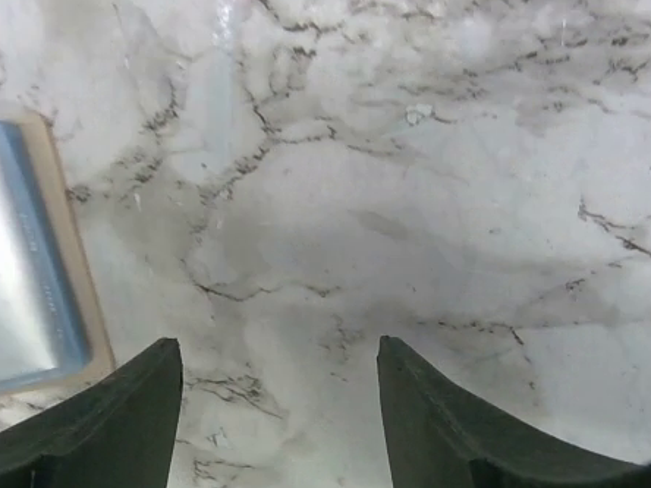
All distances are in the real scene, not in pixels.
Euclidean distance the spot at pixel (299,79) to the spot at pixel (104,180) ... 3.3 inches.
camera depth of the spot at pixel (104,180) ... 8.1 inches.
the spot at pixel (486,352) camera range ... 6.7 inches.
